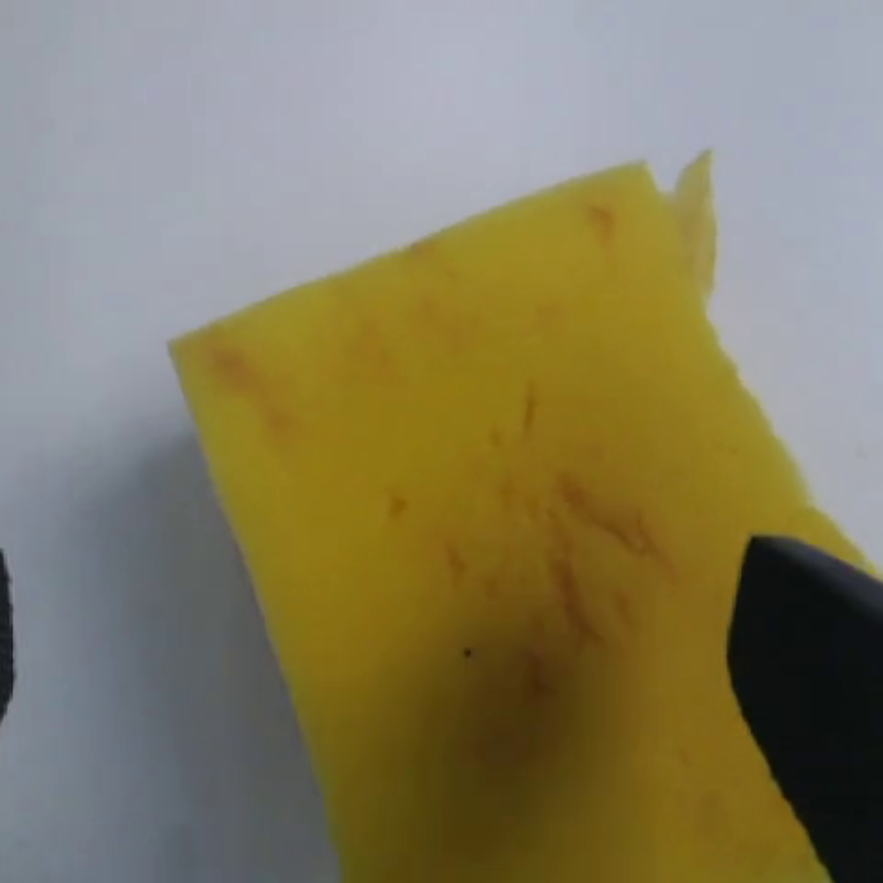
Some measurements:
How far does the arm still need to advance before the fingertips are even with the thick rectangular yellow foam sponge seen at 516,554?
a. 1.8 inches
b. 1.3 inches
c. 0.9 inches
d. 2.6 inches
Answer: b. 1.3 inches
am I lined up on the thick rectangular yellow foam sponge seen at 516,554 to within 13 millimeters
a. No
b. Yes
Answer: a. No
